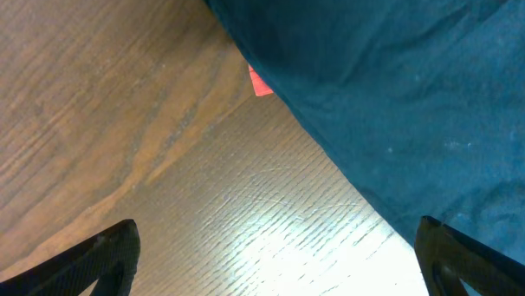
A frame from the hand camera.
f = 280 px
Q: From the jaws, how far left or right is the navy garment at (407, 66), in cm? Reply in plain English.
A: Close to 9.5cm right.
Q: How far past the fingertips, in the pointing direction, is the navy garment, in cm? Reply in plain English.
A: Approx. 13.4cm.
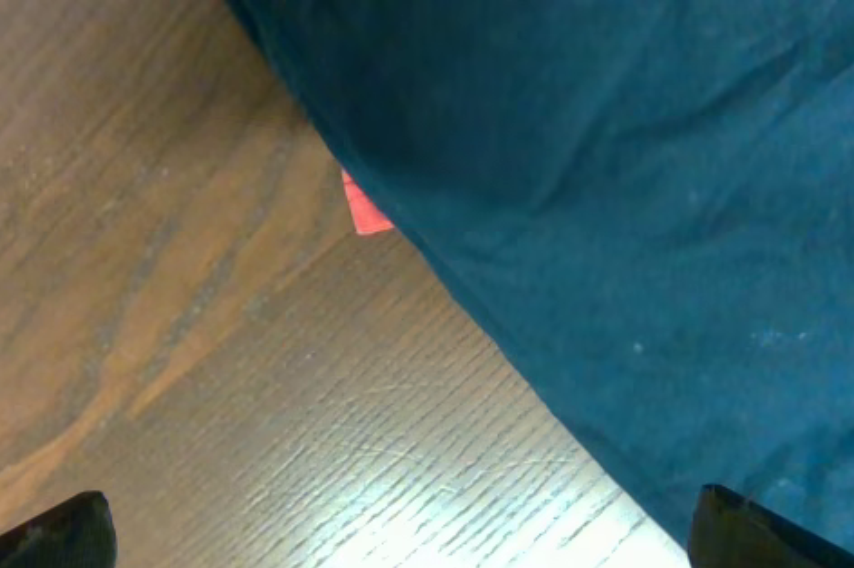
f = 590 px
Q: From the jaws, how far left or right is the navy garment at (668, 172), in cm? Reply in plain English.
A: Close to 9.3cm right.
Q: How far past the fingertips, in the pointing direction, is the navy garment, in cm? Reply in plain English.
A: Approx. 13.4cm.
